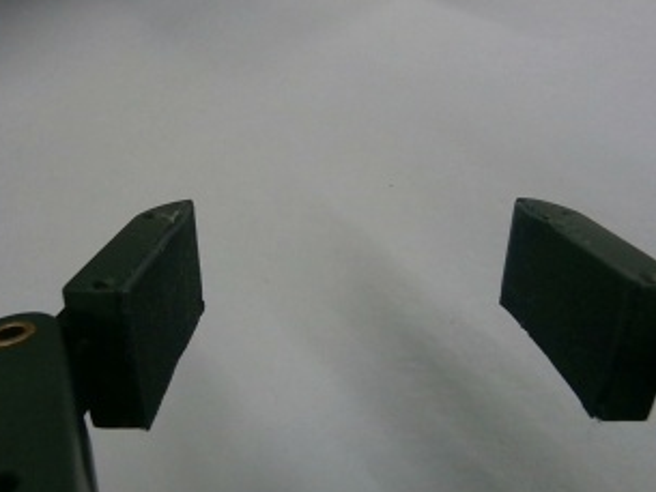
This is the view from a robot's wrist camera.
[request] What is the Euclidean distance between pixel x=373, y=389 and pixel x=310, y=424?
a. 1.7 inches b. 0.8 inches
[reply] b
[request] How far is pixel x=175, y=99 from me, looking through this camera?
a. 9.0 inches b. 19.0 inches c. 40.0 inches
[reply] a
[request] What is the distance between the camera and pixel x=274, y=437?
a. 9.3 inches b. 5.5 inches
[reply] b
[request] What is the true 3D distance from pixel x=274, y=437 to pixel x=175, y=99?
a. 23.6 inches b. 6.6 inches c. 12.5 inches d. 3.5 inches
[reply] b
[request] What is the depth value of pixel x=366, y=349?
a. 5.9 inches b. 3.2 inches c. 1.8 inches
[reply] a
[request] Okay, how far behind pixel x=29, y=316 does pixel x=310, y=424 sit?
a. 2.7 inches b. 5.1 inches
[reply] a
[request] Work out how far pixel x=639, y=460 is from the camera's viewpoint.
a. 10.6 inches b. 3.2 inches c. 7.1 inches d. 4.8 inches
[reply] d
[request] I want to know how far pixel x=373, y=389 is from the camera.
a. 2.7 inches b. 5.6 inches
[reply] b
